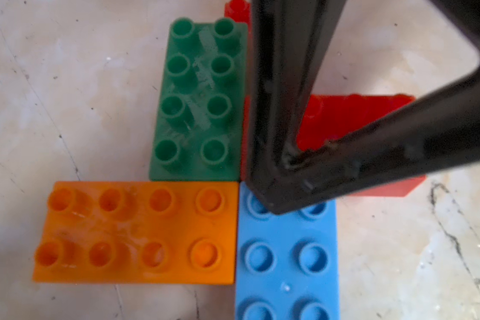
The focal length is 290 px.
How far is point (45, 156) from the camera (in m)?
0.141
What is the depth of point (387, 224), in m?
0.130
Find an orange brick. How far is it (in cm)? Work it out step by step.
Position in the image: (123, 232)
Edge pixels: (43, 231), (235, 233)
Apparent size = √((235 - 43)² + (233 - 231)²) = 192 px
Real size ≈ 6.0 cm
Depth = focal length × real size / apparent size = 290 × 6.0 / 192 = 9.1 cm
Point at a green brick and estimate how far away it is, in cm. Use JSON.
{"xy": [199, 121], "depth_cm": 10.0}
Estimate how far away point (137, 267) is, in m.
0.087
